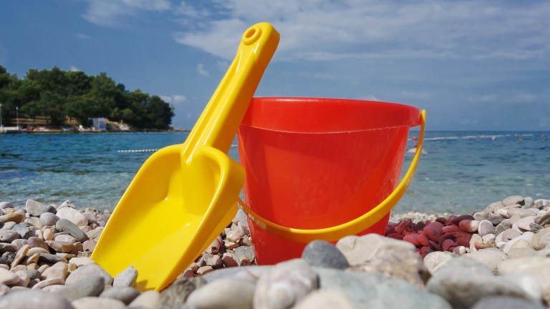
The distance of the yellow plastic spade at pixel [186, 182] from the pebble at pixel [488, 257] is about 31 cm.
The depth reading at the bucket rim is 59 cm.
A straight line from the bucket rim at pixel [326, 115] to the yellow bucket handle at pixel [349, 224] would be 11 cm long.
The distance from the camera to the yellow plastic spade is 65 cm.
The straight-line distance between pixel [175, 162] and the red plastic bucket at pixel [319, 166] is 16 cm.
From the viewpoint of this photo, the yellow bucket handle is 60 cm away.
